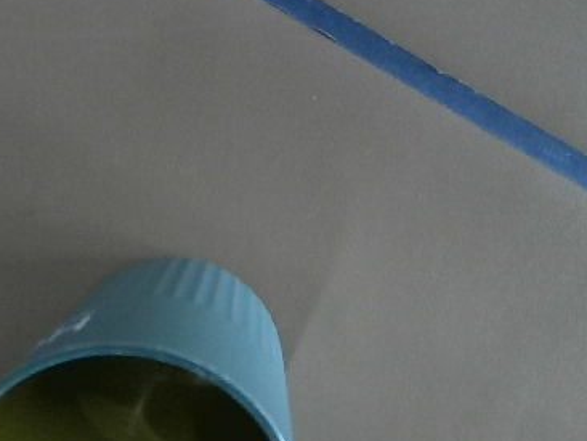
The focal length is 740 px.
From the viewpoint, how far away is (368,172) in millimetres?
257

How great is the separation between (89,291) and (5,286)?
0.030 meters

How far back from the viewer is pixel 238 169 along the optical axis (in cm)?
25.5

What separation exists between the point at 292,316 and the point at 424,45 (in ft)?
0.342

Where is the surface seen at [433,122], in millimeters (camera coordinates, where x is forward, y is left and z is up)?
(255, -48, 34)

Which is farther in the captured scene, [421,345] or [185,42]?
[421,345]

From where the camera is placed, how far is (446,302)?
266 mm

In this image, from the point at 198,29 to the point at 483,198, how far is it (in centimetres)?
11.4

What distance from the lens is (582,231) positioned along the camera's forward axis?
0.263 metres

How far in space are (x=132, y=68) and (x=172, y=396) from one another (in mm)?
112

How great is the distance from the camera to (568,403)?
0.898 feet

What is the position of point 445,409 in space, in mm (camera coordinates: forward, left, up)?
(272, -53, -66)

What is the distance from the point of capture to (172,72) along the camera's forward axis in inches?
9.79

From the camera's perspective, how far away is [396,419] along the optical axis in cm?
27.2

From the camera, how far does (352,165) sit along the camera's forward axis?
0.841 ft

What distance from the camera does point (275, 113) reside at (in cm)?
25.2

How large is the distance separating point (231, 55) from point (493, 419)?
0.158m

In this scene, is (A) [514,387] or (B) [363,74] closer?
(B) [363,74]

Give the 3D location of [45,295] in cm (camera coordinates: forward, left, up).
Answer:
(26.0, 8.7, -2.6)

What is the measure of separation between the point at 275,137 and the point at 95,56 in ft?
0.221
